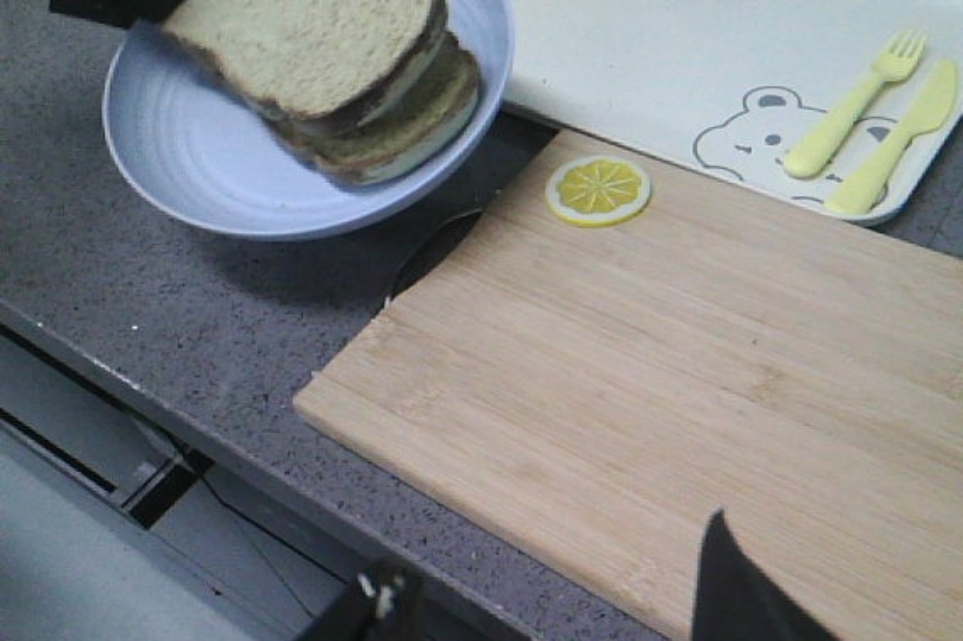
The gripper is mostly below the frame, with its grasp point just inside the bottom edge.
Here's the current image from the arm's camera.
(1) What's the forward offset of the bread located at (385, 147) from the fingertips along the tool axis?
1: 57.4 inches
2: 13.0 inches
3: 21.4 inches
4: 35.0 inches
Solution: 2: 13.0 inches
(2) In the wrist camera image, what side-to-side and up-down translation aligns the tool tip with the bread located at (385, 147)?
1: 3.2 inches left, 1.4 inches down
2: 3.2 inches left, 1.4 inches up
3: 3.2 inches right, 1.4 inches down
4: 3.2 inches right, 1.4 inches up
Solution: 2: 3.2 inches left, 1.4 inches up
